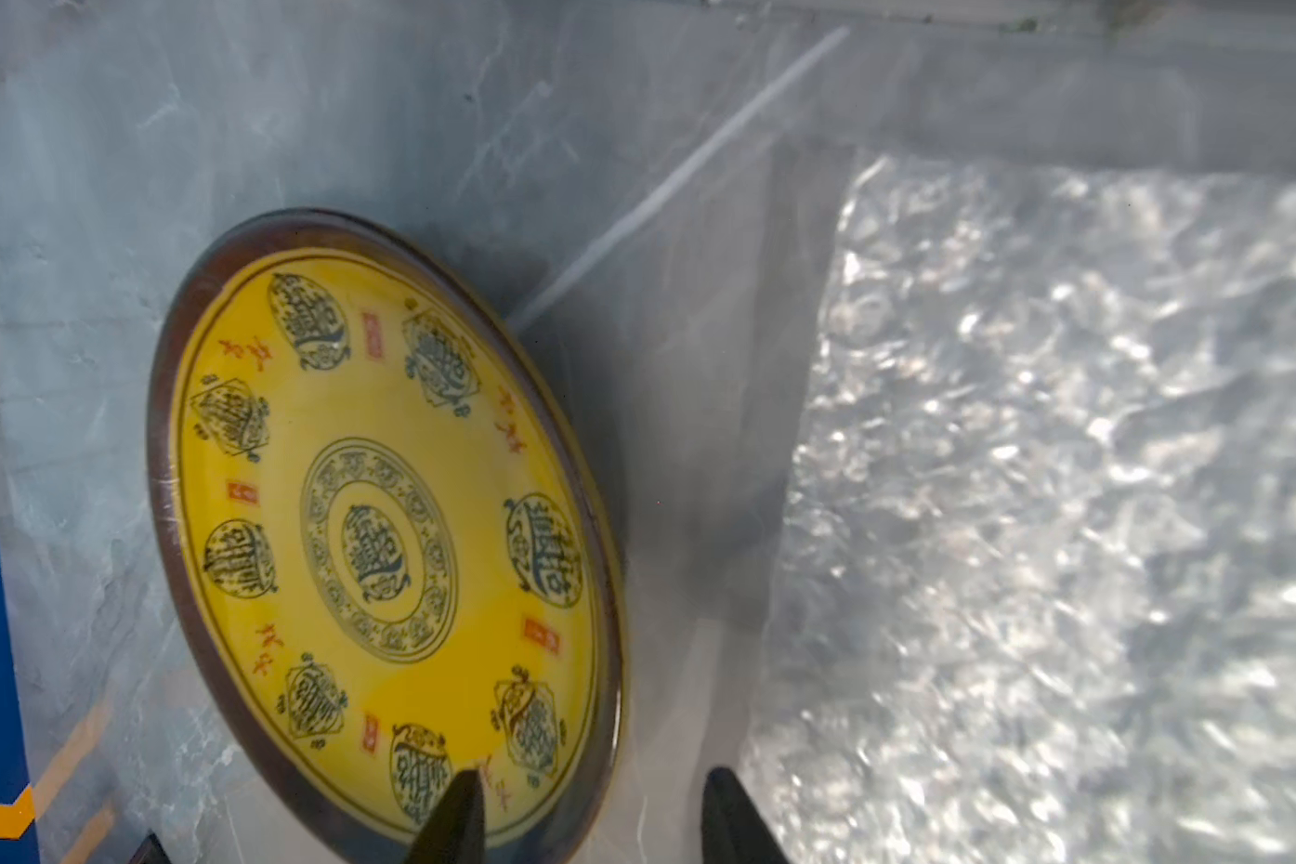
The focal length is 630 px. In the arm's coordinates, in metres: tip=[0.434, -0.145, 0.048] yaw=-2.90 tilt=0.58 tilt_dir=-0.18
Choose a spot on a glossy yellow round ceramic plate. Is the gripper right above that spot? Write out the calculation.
Glossy yellow round ceramic plate: at (387, 522)
Spot straight below the gripper: (692, 687)
Gap right in the image: about -0.076 m
Gap up in the image: about 0.021 m
Image right, in the arm's axes = (cos(yaw), sin(yaw)) = (cos(-2.90), sin(-2.90)) = (-0.971, -0.239)
Image up, in the arm's axes = (-sin(yaw), cos(yaw)) = (0.239, -0.971)
Move = gap right * image right + gap up * image up = -0.076 * (-0.971, -0.239) + 0.021 * (0.239, -0.971) = (0.079, -0.002) m
Goal = tip + move = (0.434, -0.145) + (0.079, -0.002) = (0.513, -0.147) m
Length of the move = sqrt(0.079^2 + (-0.002)^2) = 0.079 m
Lined up (within 0.02 m)? 0.079 >= 0.02, so no
